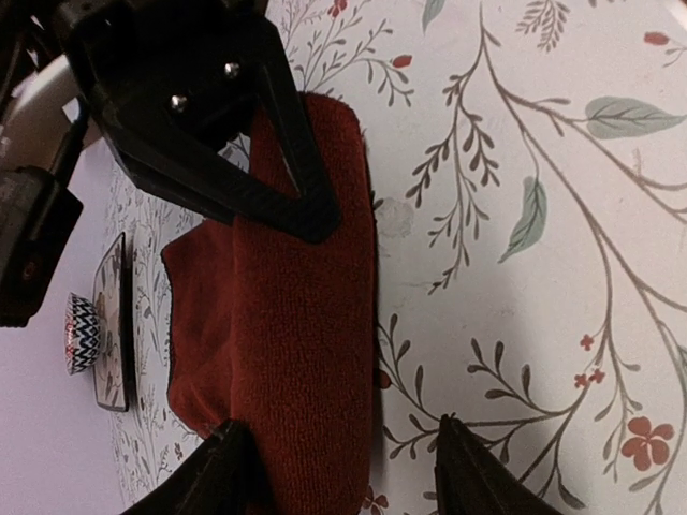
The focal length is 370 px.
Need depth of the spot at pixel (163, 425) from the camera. 28.1 centimeters
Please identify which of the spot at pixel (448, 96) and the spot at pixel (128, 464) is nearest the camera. the spot at pixel (448, 96)
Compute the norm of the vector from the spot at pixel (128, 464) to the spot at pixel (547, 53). 57.1 centimeters
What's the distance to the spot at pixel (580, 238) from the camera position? 9.0 centimeters
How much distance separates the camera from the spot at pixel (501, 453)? 9.6 centimeters
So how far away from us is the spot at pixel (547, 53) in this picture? 9.9 centimeters
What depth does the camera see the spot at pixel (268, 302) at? 10.9 centimeters
